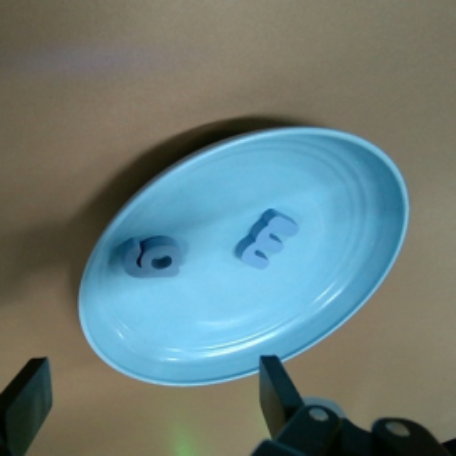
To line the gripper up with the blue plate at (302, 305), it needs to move 99 millimeters to the right.
